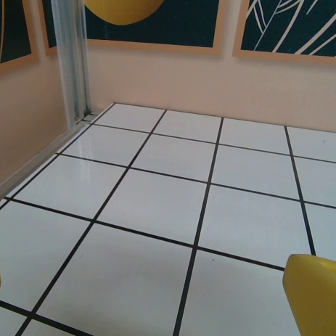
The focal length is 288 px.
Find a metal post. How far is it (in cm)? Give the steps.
Pixel: (72, 53)
Edges: (58, 58), (87, 55)
Apparent span = √((87 − 58)² + (58 − 55)²) = 29 px
Real span ≈ 5.2 cm
Distance from the camera = focal length × real span ÷ apparent span = 288 × 5.2 ÷ 29 = 51.6 cm
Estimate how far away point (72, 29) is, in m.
0.481
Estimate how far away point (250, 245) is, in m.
0.256
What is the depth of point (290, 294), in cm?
9.2
